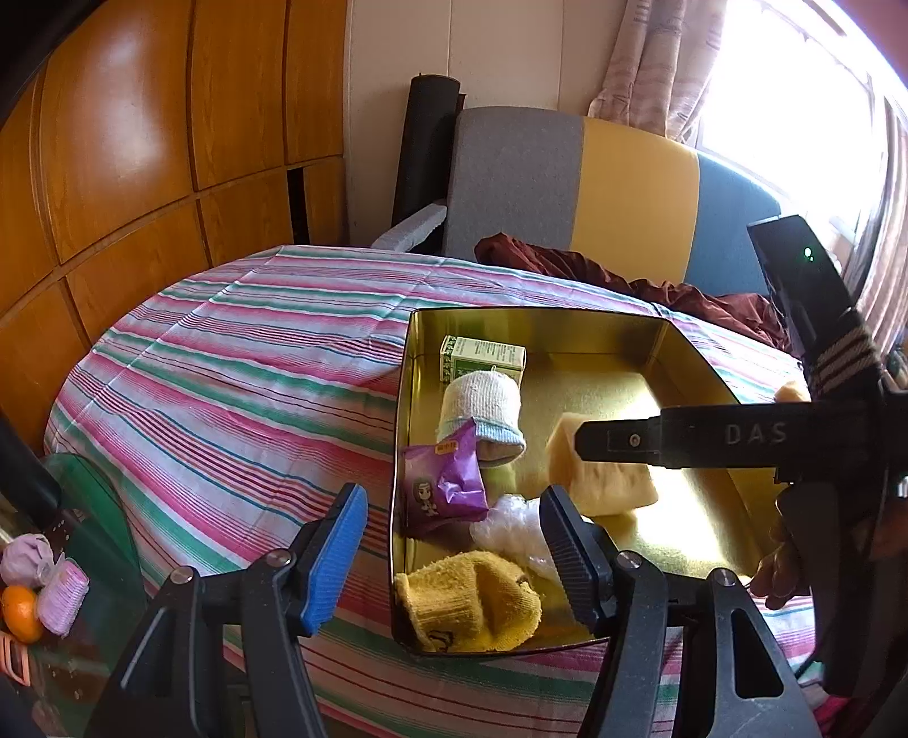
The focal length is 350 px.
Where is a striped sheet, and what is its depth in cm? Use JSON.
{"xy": [231, 403], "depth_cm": 27.6}
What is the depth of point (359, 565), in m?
0.180
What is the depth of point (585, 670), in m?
0.131
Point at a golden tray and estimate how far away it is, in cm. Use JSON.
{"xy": [591, 362], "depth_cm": 33.4}
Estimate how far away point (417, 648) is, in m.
0.107
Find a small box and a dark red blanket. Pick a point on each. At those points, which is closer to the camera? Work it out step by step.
Small box: pixel (461, 355), depth ≈ 28.4 cm
Dark red blanket: pixel (739, 313), depth ≈ 53.6 cm
Compare the depths: 28.4 < 53.6
Closer: small box
